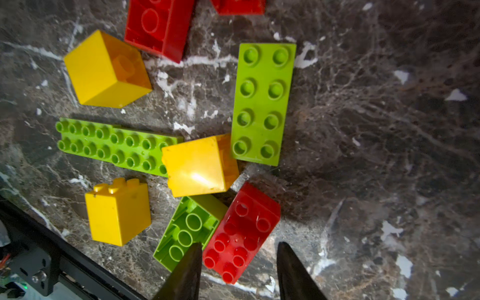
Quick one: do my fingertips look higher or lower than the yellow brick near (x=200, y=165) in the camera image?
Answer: Lower.
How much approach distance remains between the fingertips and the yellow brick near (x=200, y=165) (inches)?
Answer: 1.1
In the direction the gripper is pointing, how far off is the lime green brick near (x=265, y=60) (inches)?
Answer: 1.8
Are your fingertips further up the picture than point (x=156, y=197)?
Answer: No.
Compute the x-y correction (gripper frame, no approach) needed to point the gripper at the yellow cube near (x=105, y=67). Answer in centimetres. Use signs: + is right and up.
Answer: [-8.4, 8.7]
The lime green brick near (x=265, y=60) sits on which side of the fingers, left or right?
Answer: right
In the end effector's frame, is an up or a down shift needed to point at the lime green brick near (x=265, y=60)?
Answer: up
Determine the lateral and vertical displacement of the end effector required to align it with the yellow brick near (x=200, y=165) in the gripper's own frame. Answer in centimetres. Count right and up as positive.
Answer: [-2.2, 3.6]
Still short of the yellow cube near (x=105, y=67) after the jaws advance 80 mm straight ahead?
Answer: No.
